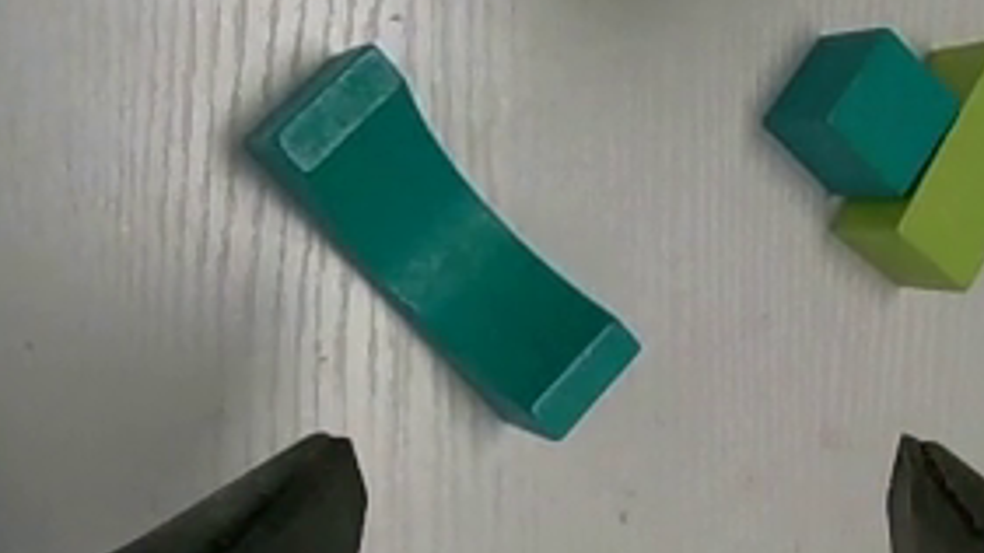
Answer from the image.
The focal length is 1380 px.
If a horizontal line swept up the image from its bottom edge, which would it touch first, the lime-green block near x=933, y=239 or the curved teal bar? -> the lime-green block
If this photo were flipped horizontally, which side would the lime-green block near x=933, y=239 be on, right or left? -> left
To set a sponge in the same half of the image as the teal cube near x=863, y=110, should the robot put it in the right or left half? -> right
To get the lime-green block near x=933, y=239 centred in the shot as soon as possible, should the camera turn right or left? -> right
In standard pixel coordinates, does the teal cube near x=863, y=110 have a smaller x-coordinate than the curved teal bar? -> no
